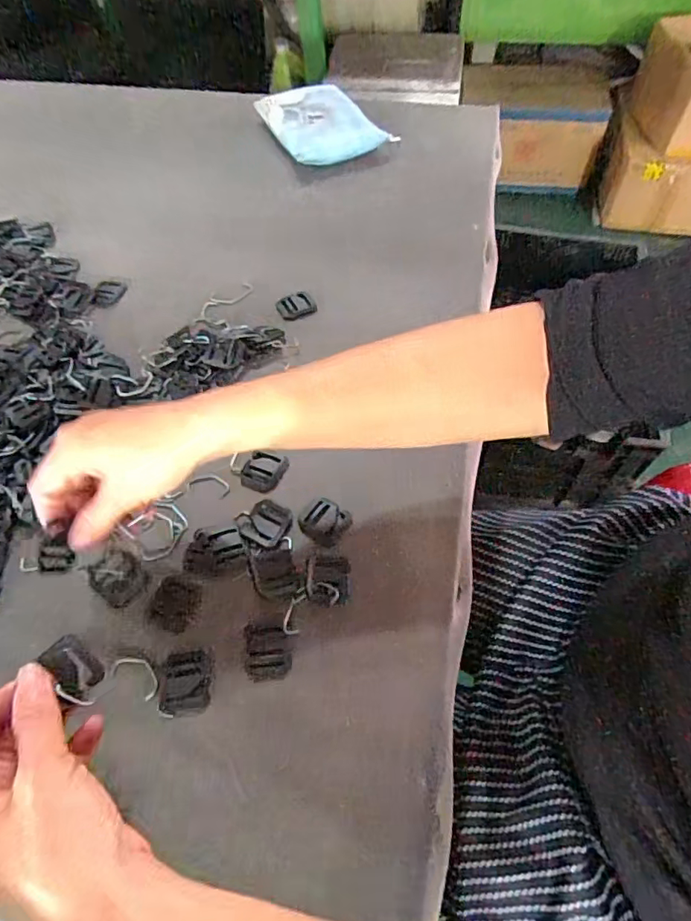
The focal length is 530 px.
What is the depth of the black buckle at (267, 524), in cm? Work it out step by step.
Edge pixels: (236, 523), (293, 523)
Actual size ≈ 4.2 cm
Size in pixels = 293 − 236 = 57 px
Depth = focal length × actual size ÷ size in pixels = 530 × 4.2 ÷ 57 = 39.1 cm
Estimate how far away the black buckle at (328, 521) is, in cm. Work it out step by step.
Edge pixels: (338, 505), (308, 538)
Actual size ≈ 3.3 cm
Size in pixels = √((338 − 308)² + (538 − 505)²) = 45 px
Depth = focal length × actual size ÷ size in pixels = 530 × 3.3 ÷ 45 = 38.9 cm
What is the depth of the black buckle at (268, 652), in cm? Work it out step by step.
Edge pixels: (268, 622), (268, 681)
Actual size ≈ 3.8 cm
Size in pixels = 681 − 622 = 59 px
Depth = focal length × actual size ÷ size in pixels = 530 × 3.8 ÷ 59 = 34.1 cm
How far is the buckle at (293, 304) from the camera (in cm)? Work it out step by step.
Edge pixels: (278, 313), (314, 299)
Actual size ≈ 3.8 cm
Size in pixels = √((314 − 278)² + (313 − 299)²) = 39 px
Depth = focal length × actual size ÷ size in pixels = 530 × 3.8 ÷ 39 = 51.6 cm
